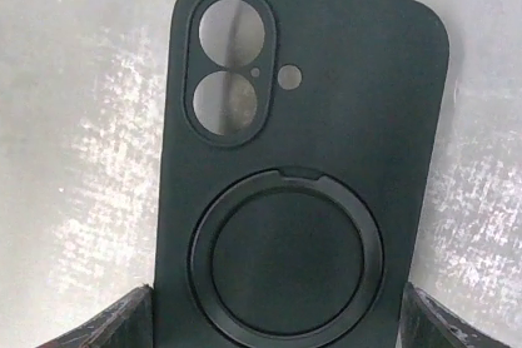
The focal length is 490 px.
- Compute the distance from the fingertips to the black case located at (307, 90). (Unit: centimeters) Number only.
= 6.1
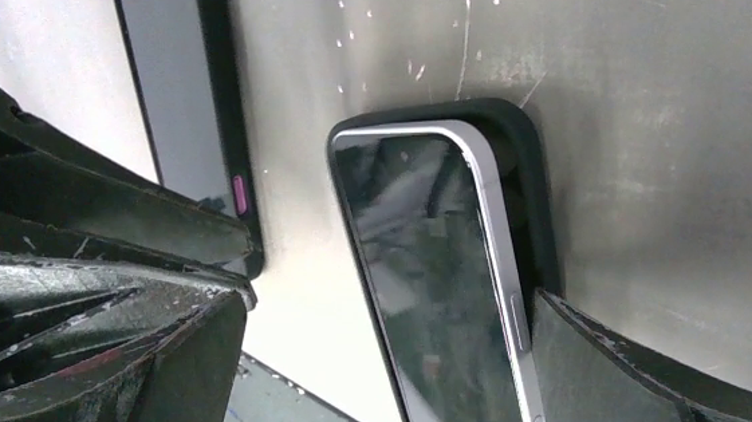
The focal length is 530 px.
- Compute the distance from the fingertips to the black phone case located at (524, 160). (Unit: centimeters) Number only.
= 5.4
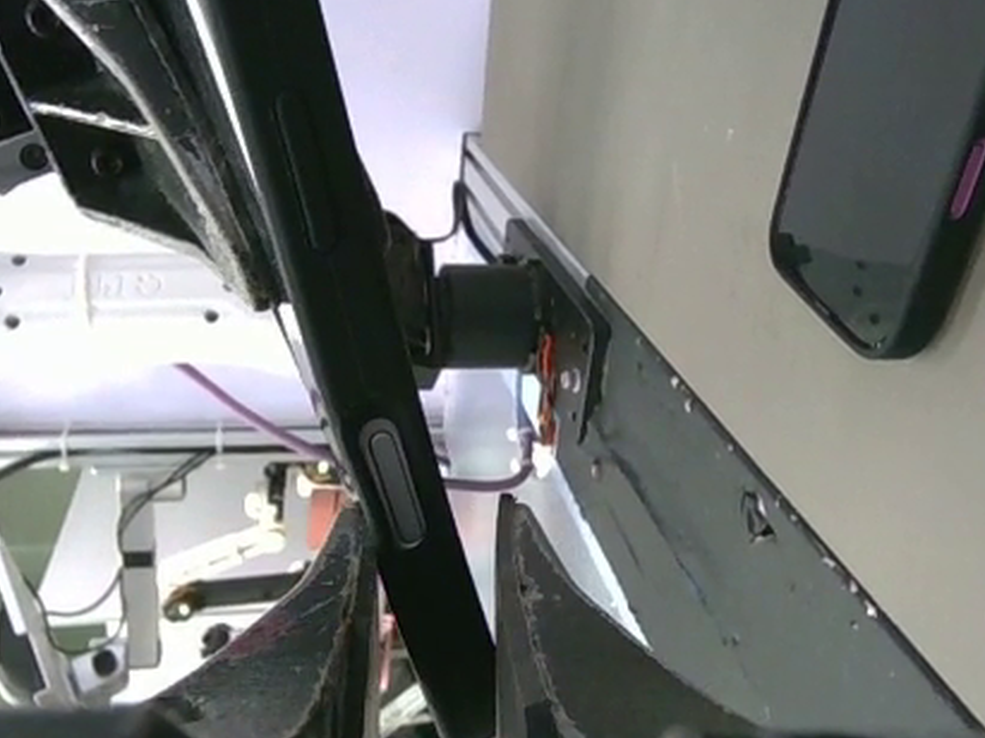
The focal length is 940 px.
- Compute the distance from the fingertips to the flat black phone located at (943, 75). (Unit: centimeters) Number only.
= 16.1
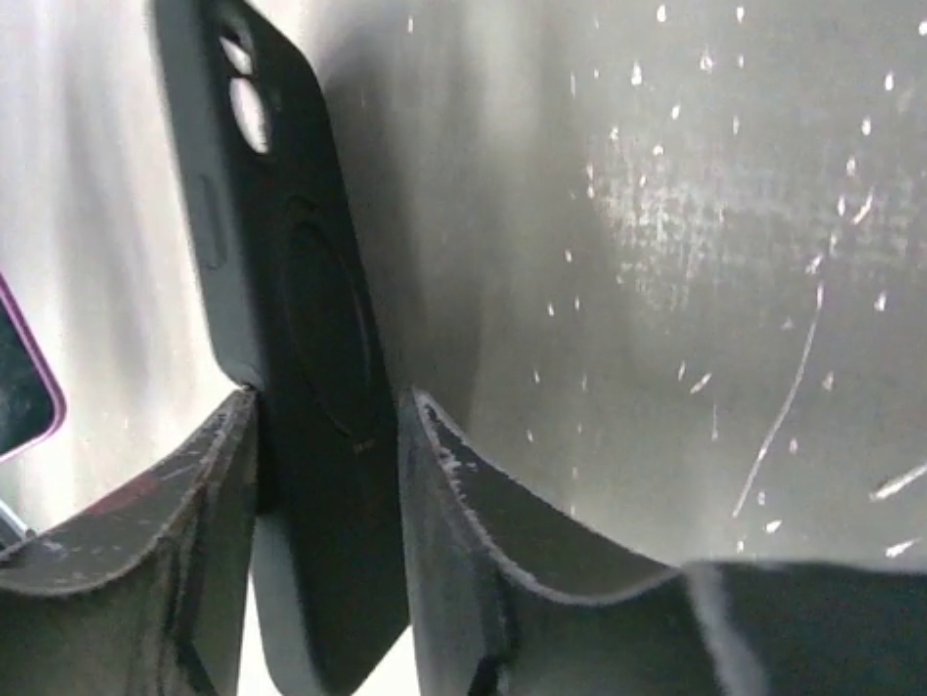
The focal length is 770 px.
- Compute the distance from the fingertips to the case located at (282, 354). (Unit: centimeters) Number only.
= 1.4
